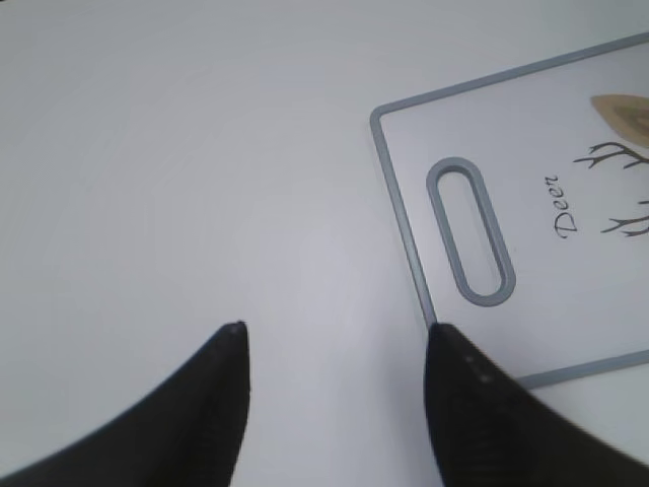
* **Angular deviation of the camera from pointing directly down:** 14 degrees
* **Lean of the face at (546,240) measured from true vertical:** 90 degrees
